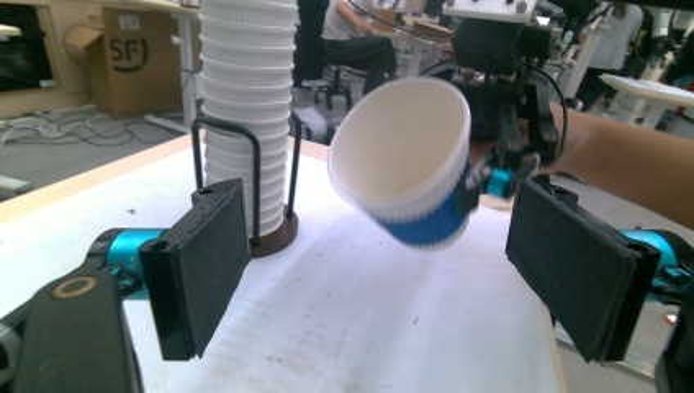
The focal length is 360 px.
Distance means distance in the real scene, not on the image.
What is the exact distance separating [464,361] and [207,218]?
26.3 cm

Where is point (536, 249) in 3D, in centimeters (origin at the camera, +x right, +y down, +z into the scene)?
(4.8, 1.4, 9.0)

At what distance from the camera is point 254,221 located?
33.4cm

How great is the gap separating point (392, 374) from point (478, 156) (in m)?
0.166

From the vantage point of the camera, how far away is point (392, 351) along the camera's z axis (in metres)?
0.275

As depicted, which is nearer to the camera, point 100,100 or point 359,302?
point 359,302

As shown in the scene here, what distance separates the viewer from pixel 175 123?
2.241 meters

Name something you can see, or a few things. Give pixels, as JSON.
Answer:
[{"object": "wire holder", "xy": [256, 197]}]

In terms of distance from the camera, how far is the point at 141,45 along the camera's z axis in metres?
2.181

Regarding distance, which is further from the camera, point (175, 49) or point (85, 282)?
point (175, 49)

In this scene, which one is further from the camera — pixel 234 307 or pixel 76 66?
pixel 76 66

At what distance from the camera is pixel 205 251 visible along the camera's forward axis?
0.247 feet

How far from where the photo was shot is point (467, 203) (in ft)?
0.648

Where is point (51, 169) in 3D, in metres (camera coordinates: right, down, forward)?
(-1.353, -0.123, 1.613)

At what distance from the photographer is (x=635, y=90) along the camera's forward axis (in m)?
2.353

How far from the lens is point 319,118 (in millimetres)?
2128

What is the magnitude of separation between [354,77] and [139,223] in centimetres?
332.8

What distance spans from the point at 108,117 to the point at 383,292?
8.442 feet
